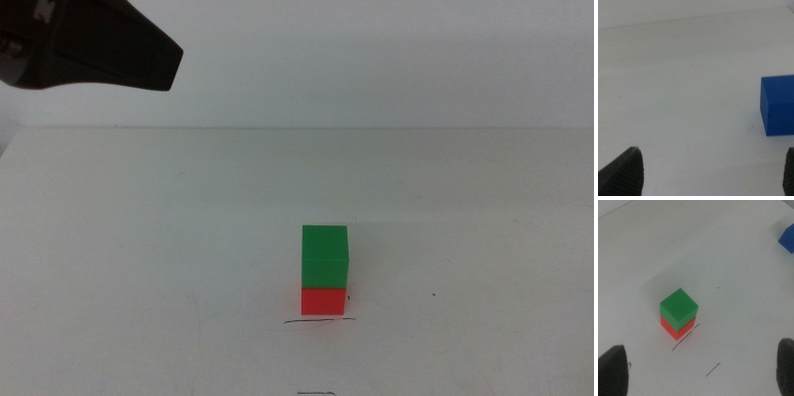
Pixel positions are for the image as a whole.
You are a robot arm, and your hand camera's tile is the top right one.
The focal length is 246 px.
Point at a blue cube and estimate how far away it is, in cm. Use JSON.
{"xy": [788, 104], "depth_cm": 25.7}
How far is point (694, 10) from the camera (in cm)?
59.6
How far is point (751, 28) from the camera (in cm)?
51.4
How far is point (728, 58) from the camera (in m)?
0.43
